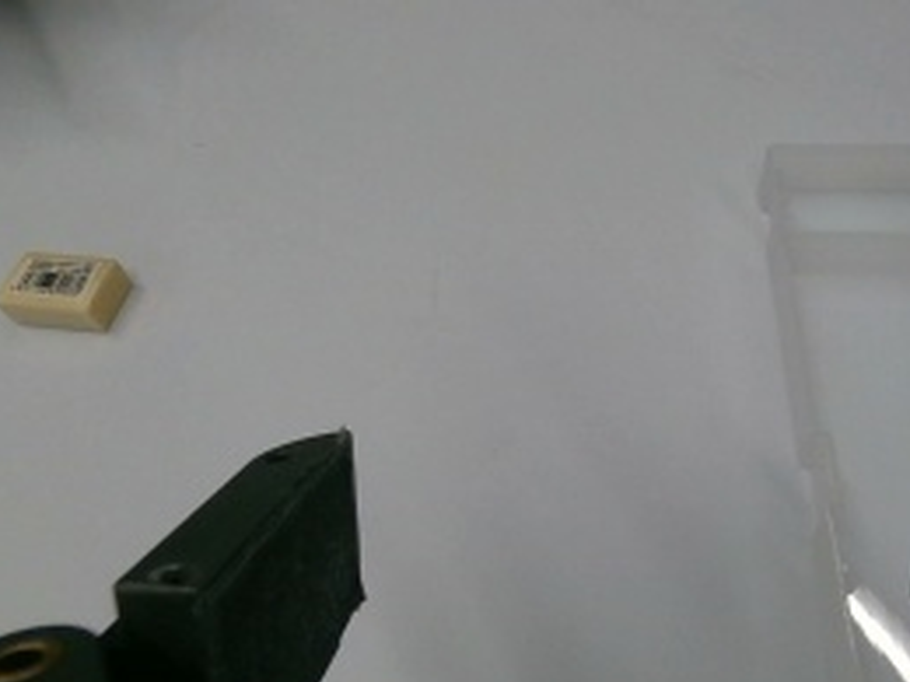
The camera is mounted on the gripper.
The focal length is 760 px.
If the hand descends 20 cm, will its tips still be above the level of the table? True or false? False.
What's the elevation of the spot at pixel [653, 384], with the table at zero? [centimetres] 0.0 cm.
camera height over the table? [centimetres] 19.7 cm.
